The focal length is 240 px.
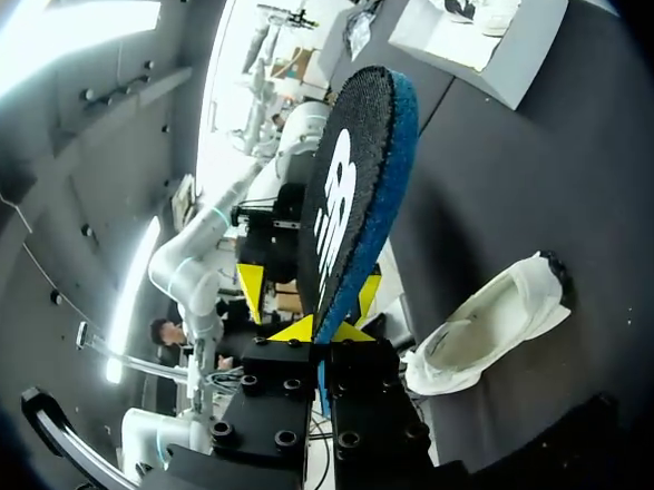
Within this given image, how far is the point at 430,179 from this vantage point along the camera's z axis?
16.89 inches

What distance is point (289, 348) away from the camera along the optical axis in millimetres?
85

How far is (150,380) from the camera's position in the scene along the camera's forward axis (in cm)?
300.2

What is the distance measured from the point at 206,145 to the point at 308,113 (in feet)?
16.77

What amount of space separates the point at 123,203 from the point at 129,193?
25.9cm

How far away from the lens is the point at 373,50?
72.6 cm

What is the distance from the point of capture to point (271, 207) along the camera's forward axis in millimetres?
206

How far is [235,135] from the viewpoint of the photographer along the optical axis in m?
1.67

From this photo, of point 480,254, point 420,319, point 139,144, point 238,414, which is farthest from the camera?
point 139,144

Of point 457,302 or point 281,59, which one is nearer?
point 457,302

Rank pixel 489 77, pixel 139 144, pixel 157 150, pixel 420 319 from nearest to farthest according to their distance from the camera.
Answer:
pixel 489 77, pixel 420 319, pixel 139 144, pixel 157 150

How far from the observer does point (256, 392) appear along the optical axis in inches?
2.64

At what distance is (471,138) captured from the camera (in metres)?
0.33

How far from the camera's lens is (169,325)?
153.0 centimetres

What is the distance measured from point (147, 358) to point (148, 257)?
8.088 ft

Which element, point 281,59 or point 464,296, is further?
point 281,59

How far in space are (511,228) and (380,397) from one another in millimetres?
310

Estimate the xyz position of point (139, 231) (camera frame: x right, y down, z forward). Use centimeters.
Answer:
(-338.5, -20.1, 328.8)

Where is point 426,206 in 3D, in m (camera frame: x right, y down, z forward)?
(0.197, -0.075, 0.436)

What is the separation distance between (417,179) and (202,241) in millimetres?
546

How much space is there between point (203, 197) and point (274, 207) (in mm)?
6031

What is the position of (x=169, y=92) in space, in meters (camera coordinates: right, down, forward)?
(-3.101, -2.951, 3.147)
